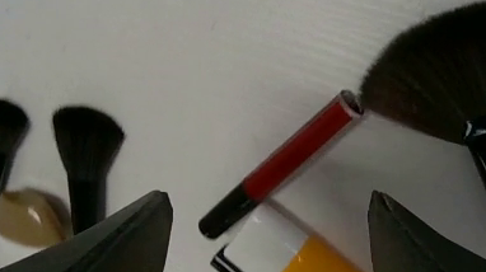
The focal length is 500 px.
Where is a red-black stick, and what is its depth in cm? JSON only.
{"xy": [284, 160], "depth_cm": 21.8}
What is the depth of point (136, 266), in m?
0.12
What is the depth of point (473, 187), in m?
0.20
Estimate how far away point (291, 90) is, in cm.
21.3
